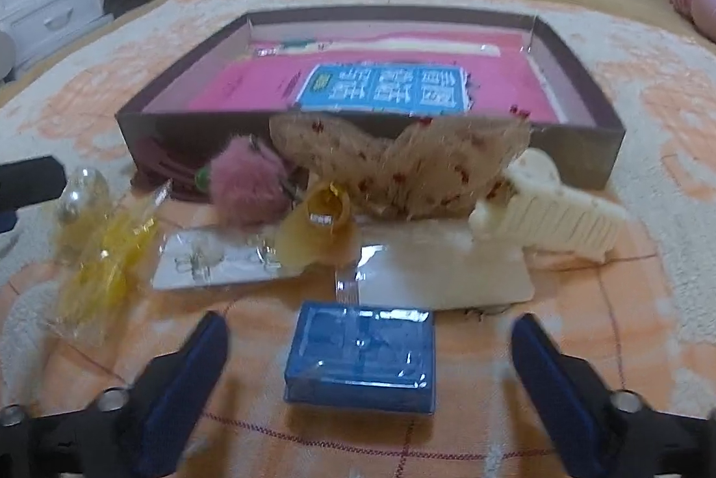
Along the viewing direction, how far away is the dotted fabric bow?
Answer: 13.4 cm
which is nearer, the orange-and-white blanket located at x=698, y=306 or the small blue case
Answer: the small blue case
How broad is the pink pompom?
Answer: 3.5 cm
In this picture, how far from the camera is the shallow open box?
Answer: 23.9 cm
how far apart the dotted fabric bow located at x=399, y=163 and the orange-and-white blanket
Answer: 14.7 cm
